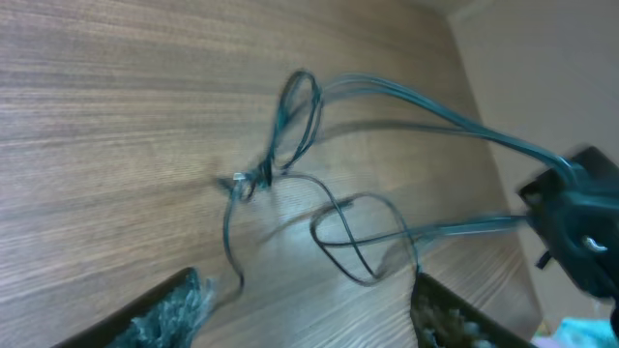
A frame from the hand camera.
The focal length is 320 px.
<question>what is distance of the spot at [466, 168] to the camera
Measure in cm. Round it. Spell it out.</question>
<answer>sixty-eight centimetres</answer>
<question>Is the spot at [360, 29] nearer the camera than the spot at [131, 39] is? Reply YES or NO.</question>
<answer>NO</answer>
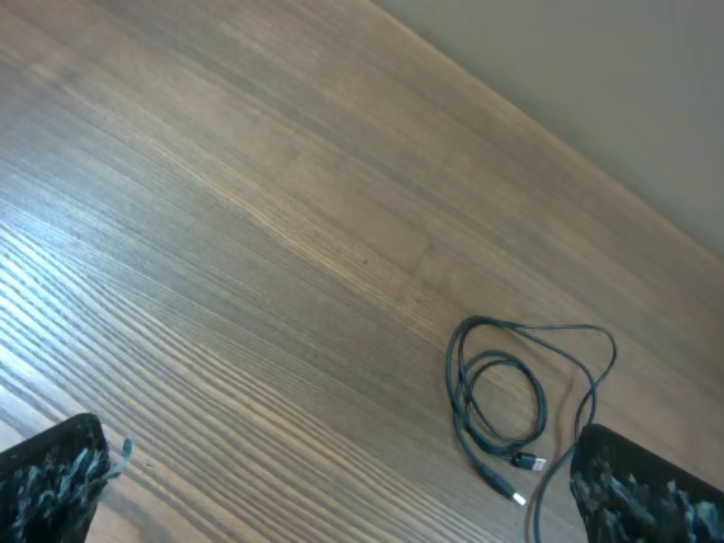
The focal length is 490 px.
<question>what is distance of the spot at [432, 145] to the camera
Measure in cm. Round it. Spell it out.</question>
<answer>fifty-eight centimetres</answer>
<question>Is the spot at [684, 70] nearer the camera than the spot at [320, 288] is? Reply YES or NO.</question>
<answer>NO</answer>
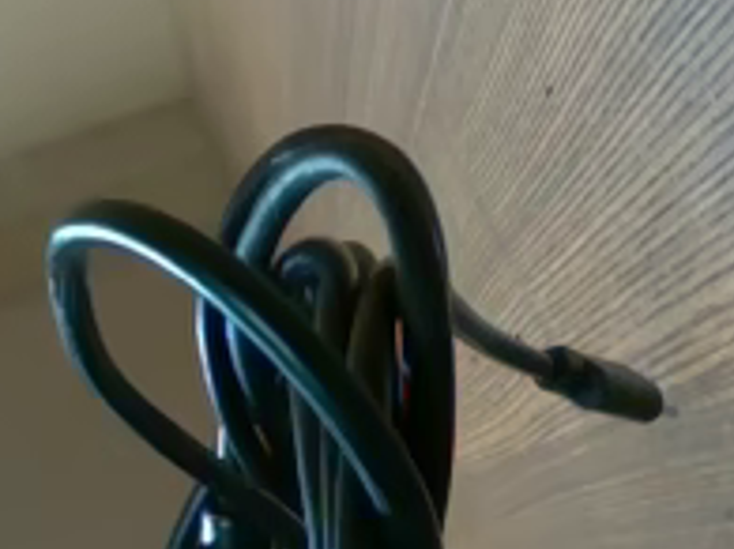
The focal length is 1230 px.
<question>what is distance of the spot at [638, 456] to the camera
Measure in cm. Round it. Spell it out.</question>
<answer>thirty-one centimetres</answer>
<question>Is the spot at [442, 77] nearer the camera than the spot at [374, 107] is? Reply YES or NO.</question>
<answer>YES</answer>
